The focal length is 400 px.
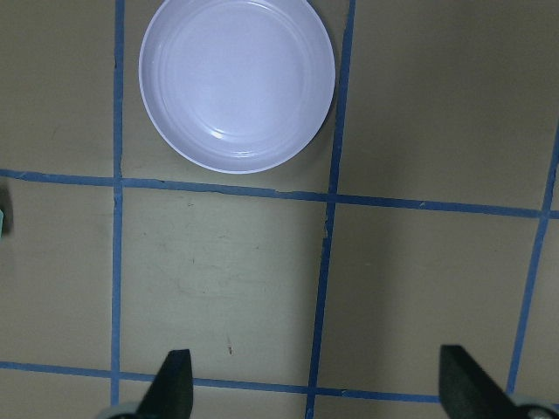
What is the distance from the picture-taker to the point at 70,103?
1.468 ft

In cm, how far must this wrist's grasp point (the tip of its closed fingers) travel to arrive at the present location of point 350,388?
38.4

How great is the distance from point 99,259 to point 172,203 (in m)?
0.112

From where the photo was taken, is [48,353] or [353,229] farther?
[48,353]

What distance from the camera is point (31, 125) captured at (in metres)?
0.452

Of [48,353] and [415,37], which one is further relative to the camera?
[48,353]

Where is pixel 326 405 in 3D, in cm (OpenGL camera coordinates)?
(5.5, -24.2, -50.4)

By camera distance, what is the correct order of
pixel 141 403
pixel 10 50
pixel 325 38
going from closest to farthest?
pixel 141 403 → pixel 325 38 → pixel 10 50

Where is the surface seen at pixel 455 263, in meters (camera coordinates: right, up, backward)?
(0.202, -0.061, -0.471)

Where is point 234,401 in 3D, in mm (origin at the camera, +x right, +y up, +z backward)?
(-59, -238, -505)

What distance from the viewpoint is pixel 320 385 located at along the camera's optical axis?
1.641ft

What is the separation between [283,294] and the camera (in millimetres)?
481

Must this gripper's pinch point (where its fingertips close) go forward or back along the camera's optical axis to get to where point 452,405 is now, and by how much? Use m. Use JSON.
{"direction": "back", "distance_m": 0.024}

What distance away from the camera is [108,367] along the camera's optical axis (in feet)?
1.641

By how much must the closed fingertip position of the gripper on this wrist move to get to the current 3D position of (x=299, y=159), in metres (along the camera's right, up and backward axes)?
(0.007, 0.116, -0.294)

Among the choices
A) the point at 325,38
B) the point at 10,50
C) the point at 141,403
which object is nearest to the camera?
the point at 141,403

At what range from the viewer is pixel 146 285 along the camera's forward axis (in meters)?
0.482

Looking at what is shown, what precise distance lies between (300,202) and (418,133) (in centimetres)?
15.1

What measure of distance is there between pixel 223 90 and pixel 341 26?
0.143m

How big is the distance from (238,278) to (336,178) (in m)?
0.164

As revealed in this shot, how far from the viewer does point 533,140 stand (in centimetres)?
44.7

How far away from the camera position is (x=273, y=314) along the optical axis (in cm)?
48.6

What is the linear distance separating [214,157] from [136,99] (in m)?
0.108

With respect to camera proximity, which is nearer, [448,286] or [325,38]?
[325,38]

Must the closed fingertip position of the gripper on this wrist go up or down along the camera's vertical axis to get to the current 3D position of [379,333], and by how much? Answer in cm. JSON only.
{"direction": "down", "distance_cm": 8.9}

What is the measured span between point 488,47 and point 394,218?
0.208m

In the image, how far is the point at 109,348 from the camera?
1.627 feet
